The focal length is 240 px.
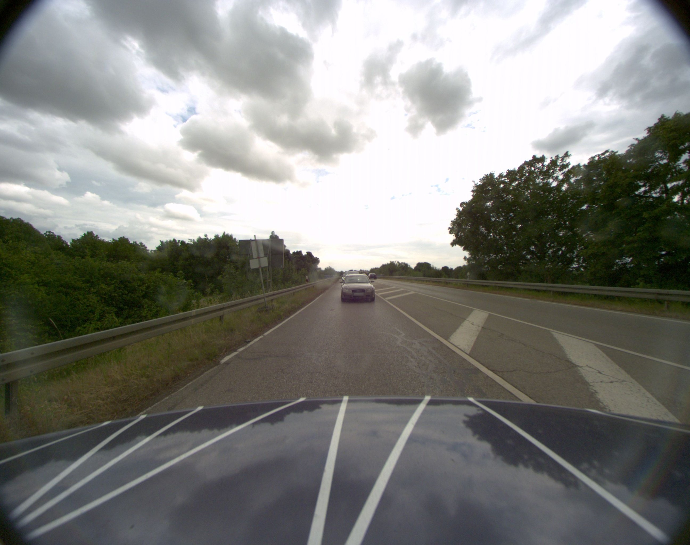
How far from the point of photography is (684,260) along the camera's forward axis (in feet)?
30.8

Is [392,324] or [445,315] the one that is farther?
[445,315]

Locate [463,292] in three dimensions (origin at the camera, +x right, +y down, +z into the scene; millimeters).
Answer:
(8082, 1201, 16671)

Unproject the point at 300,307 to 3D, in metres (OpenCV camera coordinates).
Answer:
(-2.10, 1.48, 10.99)

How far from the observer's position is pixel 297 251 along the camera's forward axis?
183 feet

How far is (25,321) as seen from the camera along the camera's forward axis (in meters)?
10.4

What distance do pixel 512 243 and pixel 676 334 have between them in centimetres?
1444

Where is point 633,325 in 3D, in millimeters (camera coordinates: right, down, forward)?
(7749, 1357, 6535)

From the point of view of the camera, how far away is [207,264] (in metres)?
36.2

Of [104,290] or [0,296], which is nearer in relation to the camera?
[0,296]

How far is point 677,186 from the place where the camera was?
32.9ft

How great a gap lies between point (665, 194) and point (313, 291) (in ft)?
66.0

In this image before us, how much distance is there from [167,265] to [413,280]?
4310 centimetres

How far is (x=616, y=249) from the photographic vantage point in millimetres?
11809

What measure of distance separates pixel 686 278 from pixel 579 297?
369cm

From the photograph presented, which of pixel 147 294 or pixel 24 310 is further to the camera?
pixel 147 294

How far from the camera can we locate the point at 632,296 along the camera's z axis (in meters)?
8.13

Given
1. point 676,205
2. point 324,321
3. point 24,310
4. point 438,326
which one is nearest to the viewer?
point 438,326

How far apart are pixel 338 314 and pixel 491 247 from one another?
14.7 metres

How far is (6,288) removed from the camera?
9.96 metres

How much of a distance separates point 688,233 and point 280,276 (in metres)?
20.1

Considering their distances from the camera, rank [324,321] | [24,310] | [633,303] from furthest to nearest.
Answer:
[24,310] → [633,303] → [324,321]

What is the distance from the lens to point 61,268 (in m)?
14.0
